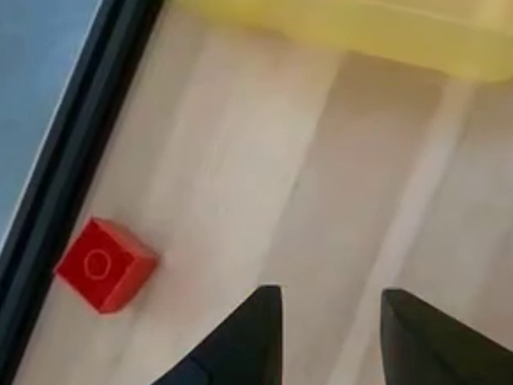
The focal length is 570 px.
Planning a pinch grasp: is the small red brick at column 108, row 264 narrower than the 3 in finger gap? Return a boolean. true
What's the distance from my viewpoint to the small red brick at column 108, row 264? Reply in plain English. The small red brick at column 108, row 264 lies at roughly 0.257 m from the camera.
